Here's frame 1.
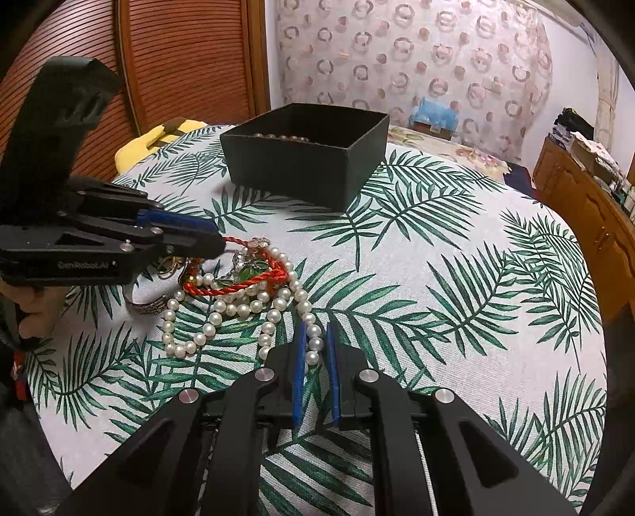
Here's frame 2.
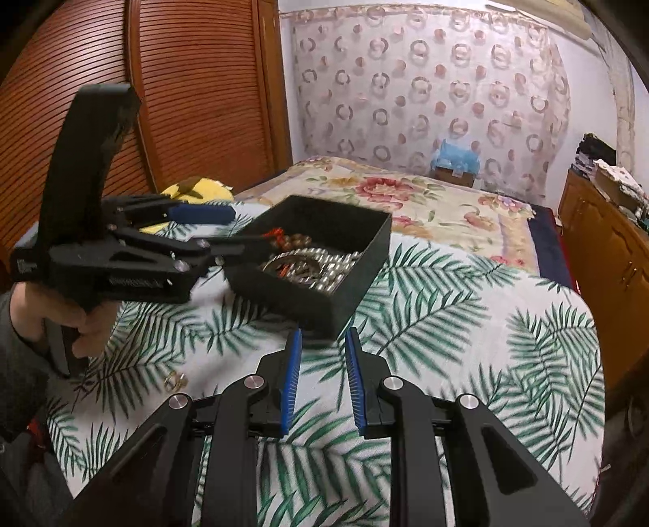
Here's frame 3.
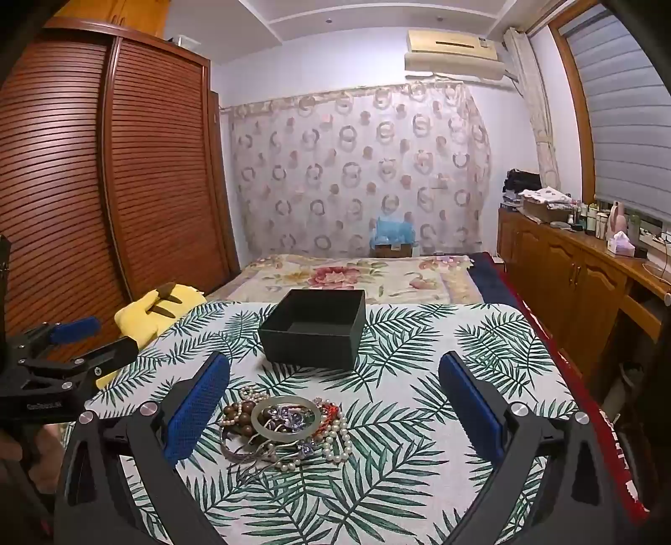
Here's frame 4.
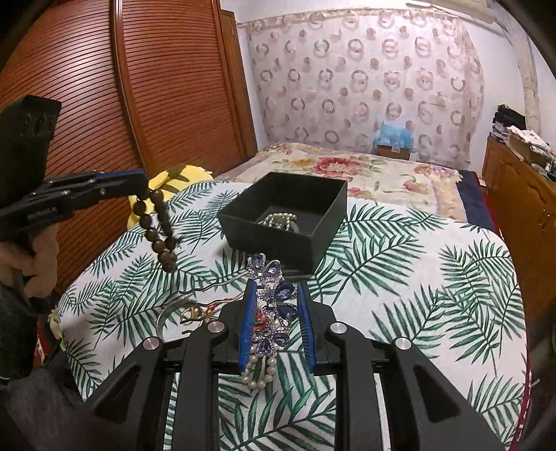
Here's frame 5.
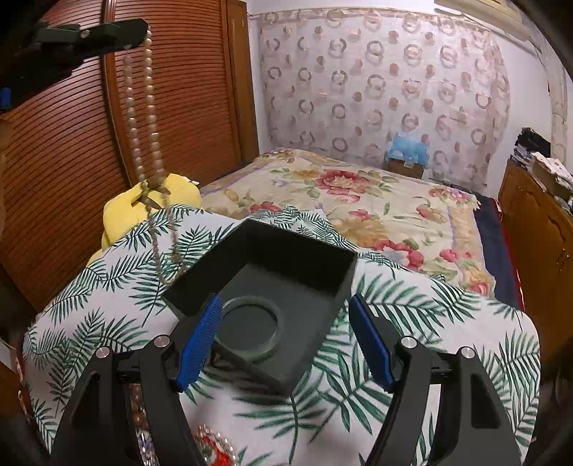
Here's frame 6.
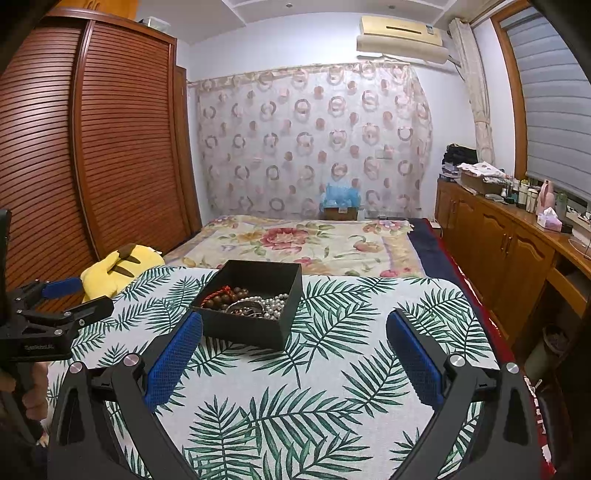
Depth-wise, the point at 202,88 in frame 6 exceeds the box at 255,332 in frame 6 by 153.9 centimetres.
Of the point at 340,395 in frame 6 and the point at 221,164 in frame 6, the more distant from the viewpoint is the point at 221,164 in frame 6.
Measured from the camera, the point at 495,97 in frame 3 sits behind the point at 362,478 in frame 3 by 130.3 centimetres.
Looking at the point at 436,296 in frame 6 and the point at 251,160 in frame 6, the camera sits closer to the point at 436,296 in frame 6.
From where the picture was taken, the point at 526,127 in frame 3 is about 151.8 centimetres away.
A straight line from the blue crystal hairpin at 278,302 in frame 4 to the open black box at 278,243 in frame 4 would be 11.6 centimetres long.
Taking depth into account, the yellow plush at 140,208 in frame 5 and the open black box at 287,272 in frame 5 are 57.7 centimetres apart.
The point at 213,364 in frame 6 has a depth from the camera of 24.8 centimetres.
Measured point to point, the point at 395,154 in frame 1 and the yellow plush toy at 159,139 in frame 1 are 69.2 centimetres apart.
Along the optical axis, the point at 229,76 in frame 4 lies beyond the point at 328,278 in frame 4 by 86.0 centimetres.
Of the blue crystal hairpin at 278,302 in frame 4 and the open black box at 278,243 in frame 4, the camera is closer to the blue crystal hairpin.
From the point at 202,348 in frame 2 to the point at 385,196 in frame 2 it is 102.9 centimetres.
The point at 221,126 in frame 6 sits 196.9 centimetres from the camera.
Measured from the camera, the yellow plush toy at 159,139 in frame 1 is 55.6 centimetres away.
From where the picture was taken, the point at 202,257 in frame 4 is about 28.5 centimetres away.
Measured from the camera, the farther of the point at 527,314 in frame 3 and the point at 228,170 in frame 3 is the point at 228,170 in frame 3.
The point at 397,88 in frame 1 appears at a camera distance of 148.9 centimetres.
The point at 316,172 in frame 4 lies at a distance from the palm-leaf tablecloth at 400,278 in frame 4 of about 100.8 centimetres.
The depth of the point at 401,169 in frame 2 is 190.2 centimetres.
